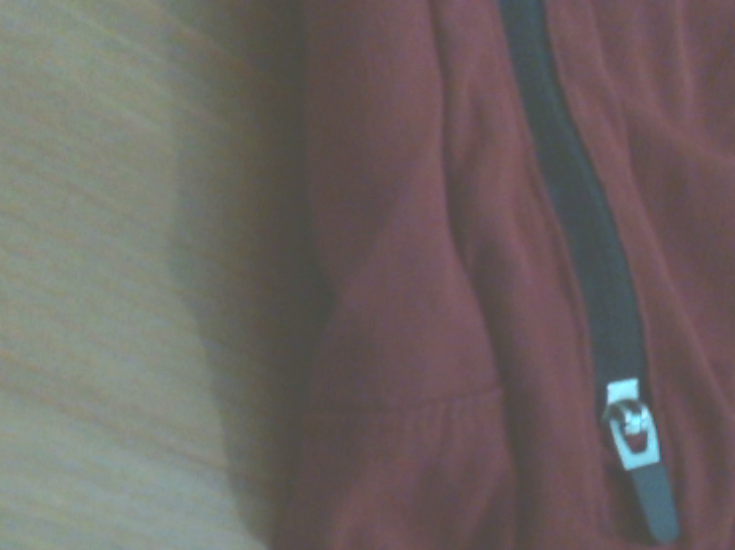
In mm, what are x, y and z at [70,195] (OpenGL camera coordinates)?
(-35, 9, -143)

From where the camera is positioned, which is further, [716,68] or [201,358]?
[716,68]

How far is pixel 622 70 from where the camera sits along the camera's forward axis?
0.623ft

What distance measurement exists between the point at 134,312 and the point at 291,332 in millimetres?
21

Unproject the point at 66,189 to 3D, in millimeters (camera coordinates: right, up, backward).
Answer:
(-35, 10, -143)

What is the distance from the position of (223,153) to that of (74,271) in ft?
0.084

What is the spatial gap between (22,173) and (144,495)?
0.130 feet

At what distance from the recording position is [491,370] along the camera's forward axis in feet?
0.493

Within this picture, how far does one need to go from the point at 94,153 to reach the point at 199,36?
0.073 ft

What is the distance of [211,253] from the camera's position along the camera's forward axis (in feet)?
0.497

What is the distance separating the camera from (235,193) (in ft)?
0.509

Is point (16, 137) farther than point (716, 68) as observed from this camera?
No

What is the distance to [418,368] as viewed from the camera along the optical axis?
5.72 inches

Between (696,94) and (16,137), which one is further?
(696,94)

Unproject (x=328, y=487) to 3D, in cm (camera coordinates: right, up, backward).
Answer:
(-0.5, -2.6, -14.6)

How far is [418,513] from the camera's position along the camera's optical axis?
14.8 centimetres

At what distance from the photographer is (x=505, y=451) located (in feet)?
0.492

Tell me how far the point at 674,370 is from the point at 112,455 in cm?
7.5

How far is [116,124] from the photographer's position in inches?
5.82

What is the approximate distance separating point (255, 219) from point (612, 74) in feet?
0.214

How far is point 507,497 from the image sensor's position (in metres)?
0.150
